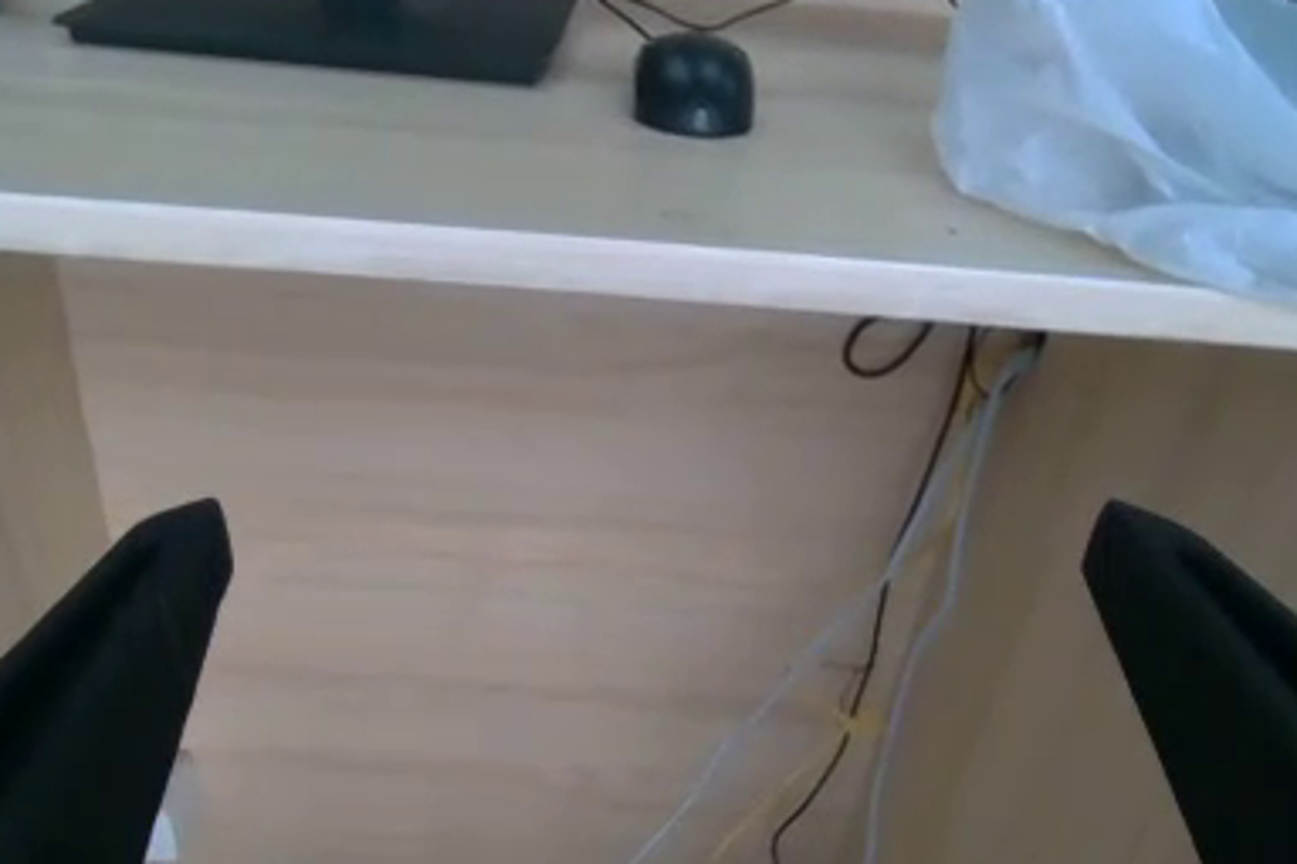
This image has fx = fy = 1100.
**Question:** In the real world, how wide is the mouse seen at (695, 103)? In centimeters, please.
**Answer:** Around 5.0 cm, I'd say.

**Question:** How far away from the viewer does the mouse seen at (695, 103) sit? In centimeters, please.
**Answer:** 45.5 cm.

